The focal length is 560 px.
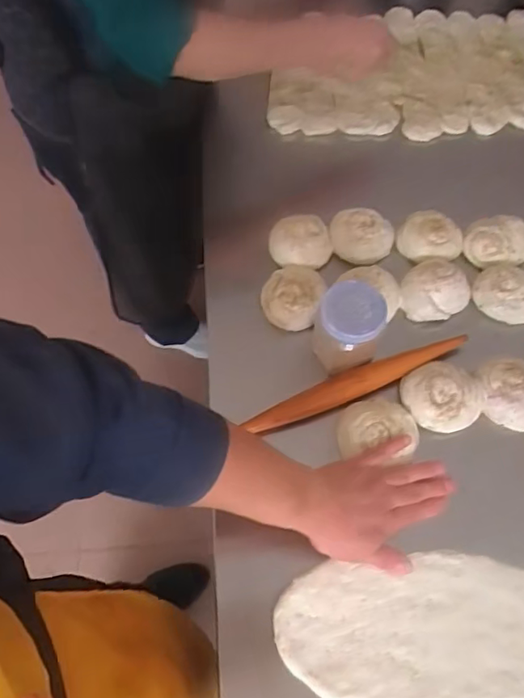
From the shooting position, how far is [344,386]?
638mm

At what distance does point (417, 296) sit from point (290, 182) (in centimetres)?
33.8

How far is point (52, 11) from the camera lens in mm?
673

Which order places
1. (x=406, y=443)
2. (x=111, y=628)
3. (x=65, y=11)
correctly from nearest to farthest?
(x=111, y=628), (x=406, y=443), (x=65, y=11)

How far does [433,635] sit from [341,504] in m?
0.164

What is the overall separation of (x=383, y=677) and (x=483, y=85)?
81.2 centimetres

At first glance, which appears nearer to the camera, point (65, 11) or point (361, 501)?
point (361, 501)

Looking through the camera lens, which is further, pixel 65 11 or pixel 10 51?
pixel 10 51

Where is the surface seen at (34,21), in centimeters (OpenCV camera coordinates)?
(-27.8, -40.0, 68.6)

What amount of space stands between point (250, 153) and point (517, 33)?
1.537 ft

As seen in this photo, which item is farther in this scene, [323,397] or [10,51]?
[10,51]

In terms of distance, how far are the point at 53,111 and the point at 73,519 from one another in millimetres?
915

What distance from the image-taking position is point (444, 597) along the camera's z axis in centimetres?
56.4

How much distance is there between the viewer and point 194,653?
25.65 inches

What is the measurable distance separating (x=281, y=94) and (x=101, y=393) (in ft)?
2.175

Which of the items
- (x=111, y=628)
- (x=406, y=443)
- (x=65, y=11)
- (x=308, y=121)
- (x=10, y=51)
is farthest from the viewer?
(x=308, y=121)

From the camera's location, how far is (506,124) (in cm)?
82.8

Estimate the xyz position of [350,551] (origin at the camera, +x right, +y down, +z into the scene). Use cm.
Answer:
(8.5, 19.4, 53.9)

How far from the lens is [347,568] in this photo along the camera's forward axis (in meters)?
0.571

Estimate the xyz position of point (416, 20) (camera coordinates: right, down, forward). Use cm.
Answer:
(25.3, -53.6, 91.7)

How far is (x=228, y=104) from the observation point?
0.823 m

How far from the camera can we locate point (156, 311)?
1227 millimetres

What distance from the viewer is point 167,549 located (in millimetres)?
1350
